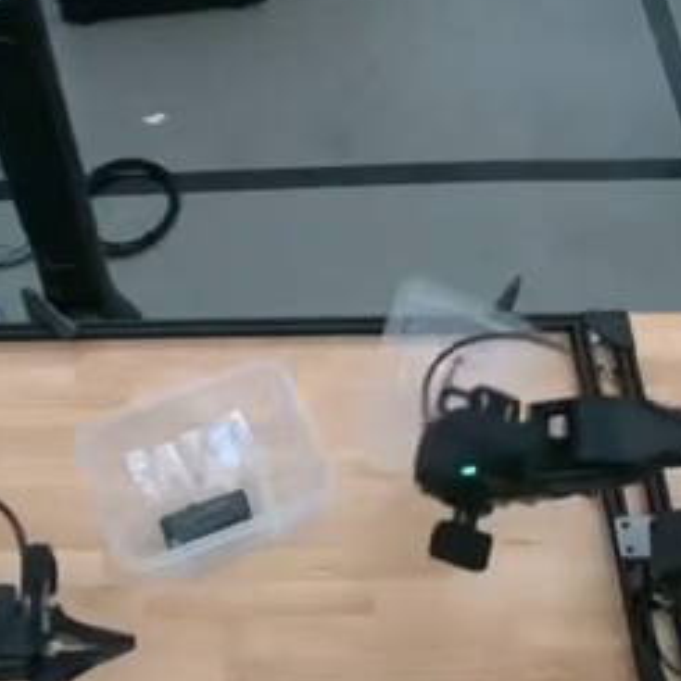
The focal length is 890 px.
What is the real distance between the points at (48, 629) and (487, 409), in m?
0.478
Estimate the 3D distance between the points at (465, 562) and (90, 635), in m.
0.369
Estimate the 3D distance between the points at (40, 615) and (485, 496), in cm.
43.8
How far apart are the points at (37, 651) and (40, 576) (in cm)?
6.7
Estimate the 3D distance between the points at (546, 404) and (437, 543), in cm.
18.2
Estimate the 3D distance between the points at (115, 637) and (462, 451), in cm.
35.2
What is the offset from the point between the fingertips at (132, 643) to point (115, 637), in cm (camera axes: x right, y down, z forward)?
-1.4, -0.7, -0.7
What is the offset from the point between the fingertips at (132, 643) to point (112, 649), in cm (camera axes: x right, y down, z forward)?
-1.6, 0.3, -1.2
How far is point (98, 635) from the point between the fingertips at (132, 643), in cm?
3.2
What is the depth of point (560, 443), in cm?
75.0
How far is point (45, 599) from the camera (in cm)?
82.4
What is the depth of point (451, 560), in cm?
87.1
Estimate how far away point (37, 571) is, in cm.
80.8
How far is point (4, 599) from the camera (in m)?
0.746
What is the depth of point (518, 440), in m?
0.761
